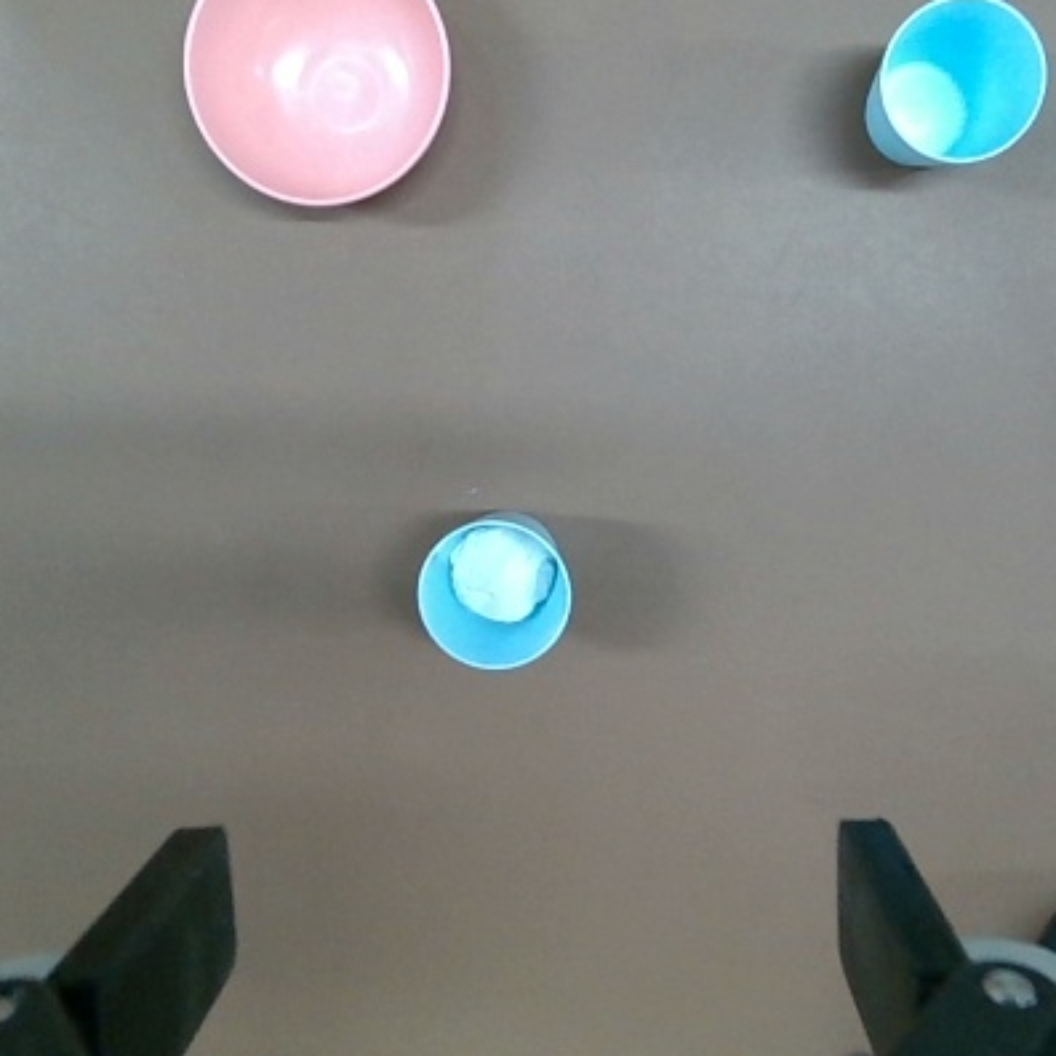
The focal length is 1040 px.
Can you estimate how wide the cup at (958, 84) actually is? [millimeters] 84 mm.
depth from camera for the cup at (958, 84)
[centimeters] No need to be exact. 54 cm.
